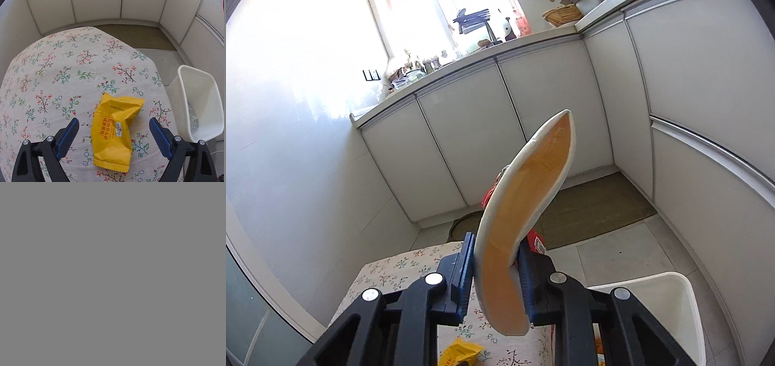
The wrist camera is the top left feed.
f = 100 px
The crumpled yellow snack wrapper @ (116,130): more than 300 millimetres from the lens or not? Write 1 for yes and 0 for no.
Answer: 0
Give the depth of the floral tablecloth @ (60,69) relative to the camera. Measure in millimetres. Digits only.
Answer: 209
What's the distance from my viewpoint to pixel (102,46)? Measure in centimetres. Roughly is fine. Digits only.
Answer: 25
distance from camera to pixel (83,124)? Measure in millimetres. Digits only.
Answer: 159
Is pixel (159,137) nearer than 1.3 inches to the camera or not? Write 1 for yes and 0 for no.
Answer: 0
